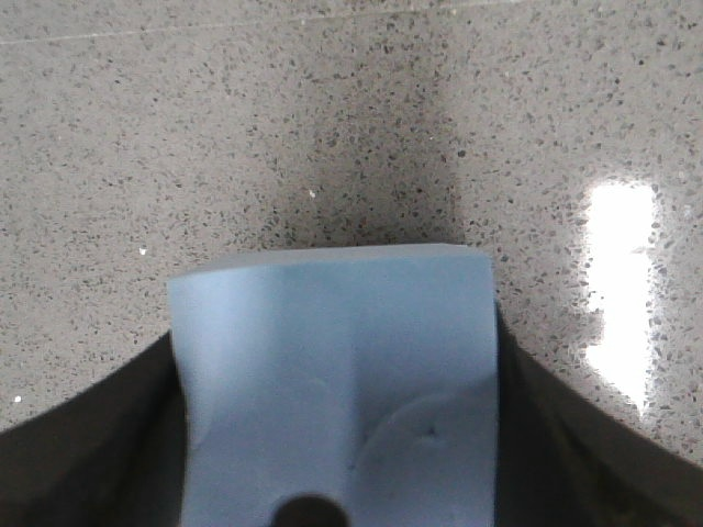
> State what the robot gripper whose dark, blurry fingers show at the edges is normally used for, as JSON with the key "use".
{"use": "grasping and holding objects"}
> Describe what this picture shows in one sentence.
A light blue, block-like object sits between two dark, blurry gripper fingers above a speckled grey surface with a bright reflection on the right.
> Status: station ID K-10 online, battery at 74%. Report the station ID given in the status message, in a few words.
Station ID K-10
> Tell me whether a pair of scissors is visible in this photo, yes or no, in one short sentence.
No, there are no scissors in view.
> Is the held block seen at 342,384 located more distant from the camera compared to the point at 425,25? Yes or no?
no
